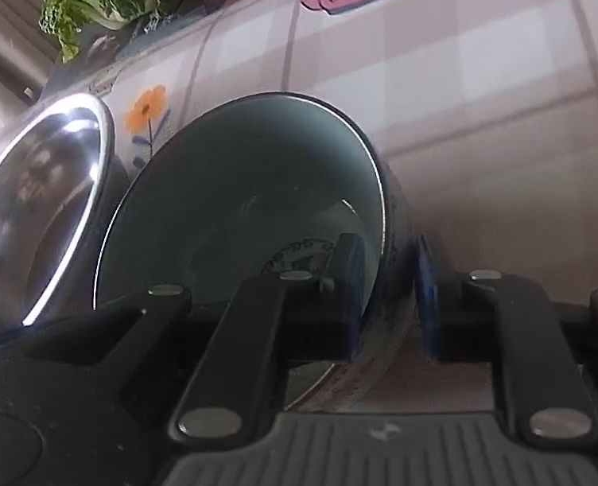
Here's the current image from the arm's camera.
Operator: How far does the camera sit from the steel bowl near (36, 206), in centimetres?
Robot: 36.0 cm
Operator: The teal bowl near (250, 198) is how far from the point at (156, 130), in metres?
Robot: 0.170 m
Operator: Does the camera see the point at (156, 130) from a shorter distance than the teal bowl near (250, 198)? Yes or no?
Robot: No
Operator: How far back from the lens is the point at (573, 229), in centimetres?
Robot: 17.7 cm
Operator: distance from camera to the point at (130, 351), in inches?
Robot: 3.1 in
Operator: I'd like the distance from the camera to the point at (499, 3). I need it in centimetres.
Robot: 23.2 cm
